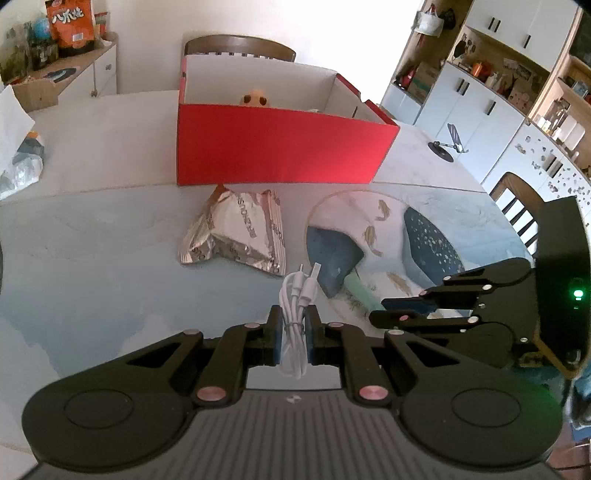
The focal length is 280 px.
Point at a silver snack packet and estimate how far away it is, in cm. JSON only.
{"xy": [239, 227], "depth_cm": 24.9}
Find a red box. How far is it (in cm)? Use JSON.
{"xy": [226, 142], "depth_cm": 27.6}
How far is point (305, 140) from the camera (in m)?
0.305
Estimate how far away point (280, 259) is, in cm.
26.6
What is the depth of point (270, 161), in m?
0.318
